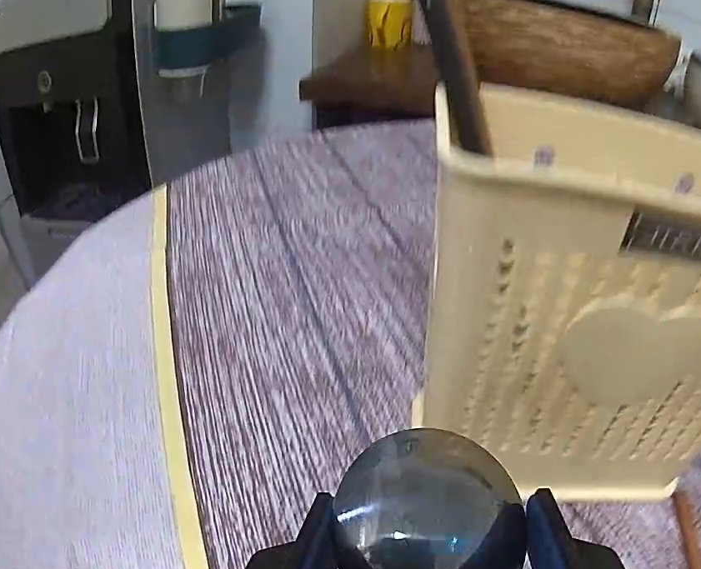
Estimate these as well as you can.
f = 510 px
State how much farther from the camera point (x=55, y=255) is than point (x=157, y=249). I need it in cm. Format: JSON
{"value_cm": 44.9}
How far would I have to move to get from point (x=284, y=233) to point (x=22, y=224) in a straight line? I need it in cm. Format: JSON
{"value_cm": 69.9}
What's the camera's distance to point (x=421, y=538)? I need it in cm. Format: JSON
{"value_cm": 9.4}
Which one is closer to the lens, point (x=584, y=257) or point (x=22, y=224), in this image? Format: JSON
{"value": "point (x=584, y=257)"}
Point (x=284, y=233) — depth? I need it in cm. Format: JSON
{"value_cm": 37.2}
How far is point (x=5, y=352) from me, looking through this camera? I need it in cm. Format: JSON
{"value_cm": 28.5}
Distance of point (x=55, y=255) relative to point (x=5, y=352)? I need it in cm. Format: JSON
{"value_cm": 61.2}
